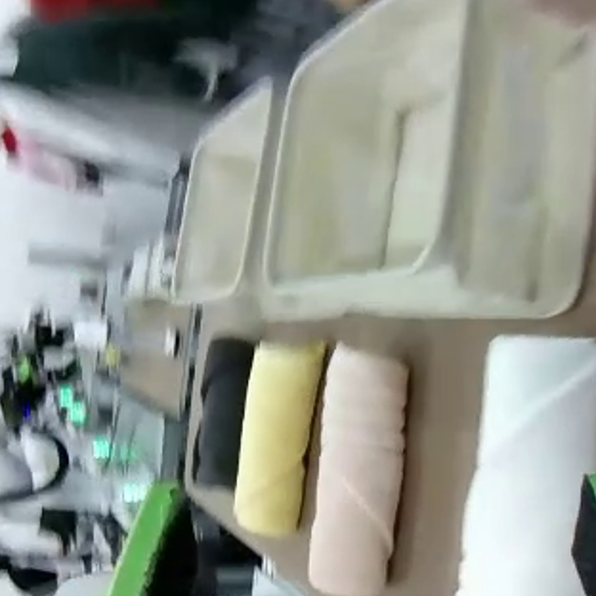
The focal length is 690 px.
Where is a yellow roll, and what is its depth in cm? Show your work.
Position in the image: (285, 379)
Edges: (261, 534), (289, 345)
Size in the image = sqrt((289 - 261)^2 + (534 - 345)^2) = 191 px
Real size ≈ 21.9 cm
Depth = focal length * real size / size in the image = 690 * 21.9 / 191 = 79.1 cm
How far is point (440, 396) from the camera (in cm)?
58.5
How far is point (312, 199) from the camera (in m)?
0.65
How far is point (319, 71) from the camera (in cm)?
63.1
